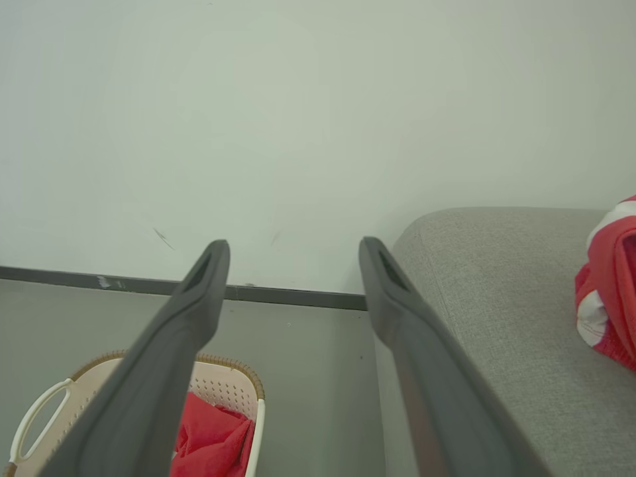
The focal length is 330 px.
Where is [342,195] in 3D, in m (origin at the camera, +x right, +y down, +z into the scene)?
(0.043, -0.077, 0.589)

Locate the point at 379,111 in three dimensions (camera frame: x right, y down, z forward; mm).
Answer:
(91, -189, 503)

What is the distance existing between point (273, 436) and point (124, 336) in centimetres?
38.5

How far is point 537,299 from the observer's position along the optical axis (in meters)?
0.299

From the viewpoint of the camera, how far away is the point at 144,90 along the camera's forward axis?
0.506 m

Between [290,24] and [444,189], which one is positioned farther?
[444,189]

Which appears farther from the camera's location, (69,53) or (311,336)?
(311,336)

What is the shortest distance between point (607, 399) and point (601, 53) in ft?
1.423

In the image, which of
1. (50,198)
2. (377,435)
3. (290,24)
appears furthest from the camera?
(50,198)

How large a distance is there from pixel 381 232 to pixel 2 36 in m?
0.731

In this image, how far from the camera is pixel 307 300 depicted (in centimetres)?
74.7

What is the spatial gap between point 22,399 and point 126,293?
295 mm

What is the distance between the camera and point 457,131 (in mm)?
512

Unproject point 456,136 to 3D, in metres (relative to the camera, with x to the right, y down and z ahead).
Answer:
(0.205, -0.152, 0.517)

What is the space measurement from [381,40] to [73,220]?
2.312 ft

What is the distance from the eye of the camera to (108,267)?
2.450ft

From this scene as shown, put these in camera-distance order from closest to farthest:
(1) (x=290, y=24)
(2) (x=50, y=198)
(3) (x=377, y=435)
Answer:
1. (1) (x=290, y=24)
2. (3) (x=377, y=435)
3. (2) (x=50, y=198)

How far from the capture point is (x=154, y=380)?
62 millimetres

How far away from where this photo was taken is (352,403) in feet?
1.889

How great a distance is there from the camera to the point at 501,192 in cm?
56.3

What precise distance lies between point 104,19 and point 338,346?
69.0cm

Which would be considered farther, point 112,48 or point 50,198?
point 50,198

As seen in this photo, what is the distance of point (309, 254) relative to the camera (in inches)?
26.49
